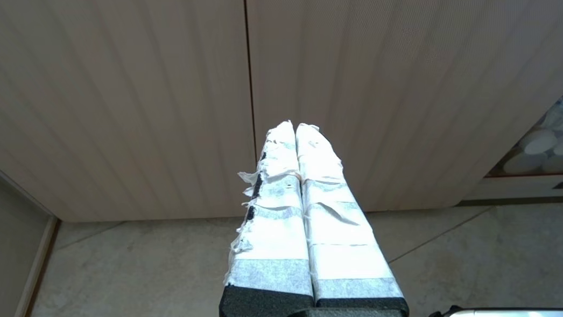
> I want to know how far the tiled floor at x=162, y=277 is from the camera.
73.7 centimetres
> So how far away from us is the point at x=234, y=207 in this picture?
72.4 centimetres
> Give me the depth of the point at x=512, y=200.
85.1 centimetres
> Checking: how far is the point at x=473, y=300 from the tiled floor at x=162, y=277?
64.7 centimetres
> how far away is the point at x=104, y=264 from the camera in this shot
74.8 centimetres
